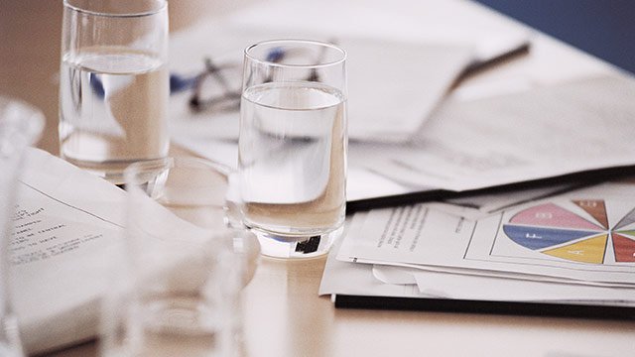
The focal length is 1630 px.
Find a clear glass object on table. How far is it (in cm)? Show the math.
Position in the image: (293, 145)
Opposite edges: (293, 40), (293, 256)
Size in pixels = 256 - 40 = 216 px
Real size ≈ 12.5 cm
Depth = focal length * real size / size in pixels = 1630 * 12.5 / 216 = 94.3 cm
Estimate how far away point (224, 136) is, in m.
1.137
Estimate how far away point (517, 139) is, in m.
1.147
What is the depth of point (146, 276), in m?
0.778
